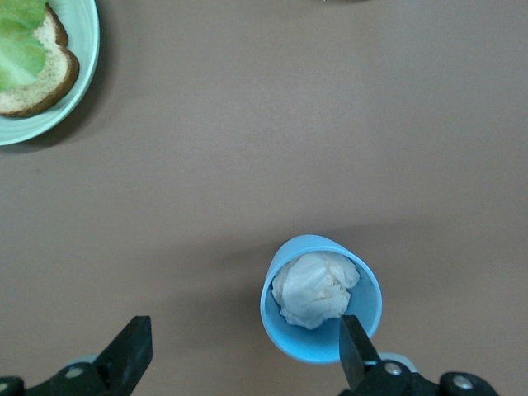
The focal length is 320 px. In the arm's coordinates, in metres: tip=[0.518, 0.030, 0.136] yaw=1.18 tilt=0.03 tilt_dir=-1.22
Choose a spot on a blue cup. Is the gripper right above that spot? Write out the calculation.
Blue cup: at (316, 346)
Going straight down, the gripper lands at: (259, 250)
Offset right in the image ≈ 0.044 m
Offset up in the image ≈ -0.050 m
Image right, in the arm's axes = (cos(yaw), sin(yaw)) = (cos(1.18), sin(1.18)) = (0.381, 0.925)
Image up, in the arm's axes = (-sin(yaw), cos(yaw)) = (-0.925, 0.381)
Move = offset right × image right + offset up × image up = 0.044 × (0.381, 0.925) + (-0.050) × (-0.925, 0.381) = (0.063, 0.022) m
Target = tip + move = (0.518, 0.030) + (0.063, 0.022) = (0.581, 0.052) m
Length of the move = √(0.063² + 0.022²) = 0.067 m
Lined up (within 0.02 m)? 0.067 ≥ 0.02, so no
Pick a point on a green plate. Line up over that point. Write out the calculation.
Green plate: at (77, 14)
Going straight down, the gripper lands at: (259, 250)
Offset right in the image ≈ -0.157 m
Offset up in the image ≈ 0.216 m
Image right, in the arm's axes = (cos(yaw), sin(yaw)) = (cos(1.18), sin(1.18)) = (0.381, 0.925)
Image up, in the arm's axes = (-sin(yaw), cos(yaw)) = (-0.925, 0.381)
Move = offset right × image right + offset up × image up = -0.157 × (0.381, 0.925) + 0.216 × (-0.925, 0.381) = (-0.260, -0.063) m
Target = tip + move = (0.518, 0.030) + (-0.260, -0.063) = (0.258, -0.033) m
Length of the move = √((-0.260)² + (-0.063)²) = 0.268 m
Lined up already (within 0.02 m)? 0.268 ≥ 0.02, so no
